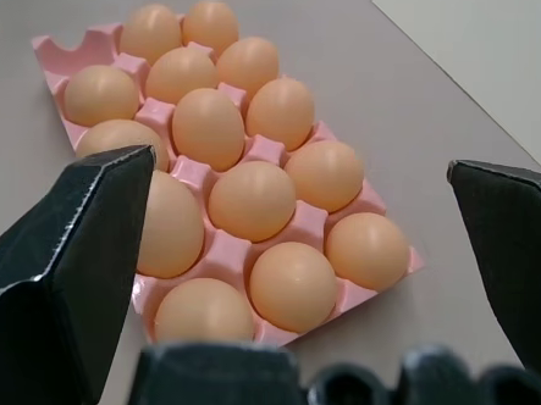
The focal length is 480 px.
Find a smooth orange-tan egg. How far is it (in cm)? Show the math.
Position in the image: (205, 309)
Edge pixels: (158, 309), (249, 309)
Size in pixels = 249 - 158 = 91 px
True size ≈ 3.9 cm
Distance from the camera = focal length · true size / size in pixels = 480 · 3.9 / 91 = 20.6 cm
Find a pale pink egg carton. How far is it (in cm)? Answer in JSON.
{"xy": [226, 259], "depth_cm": 21.9}
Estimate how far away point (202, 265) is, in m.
0.22
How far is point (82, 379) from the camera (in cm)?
6.4
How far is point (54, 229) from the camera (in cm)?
6.3
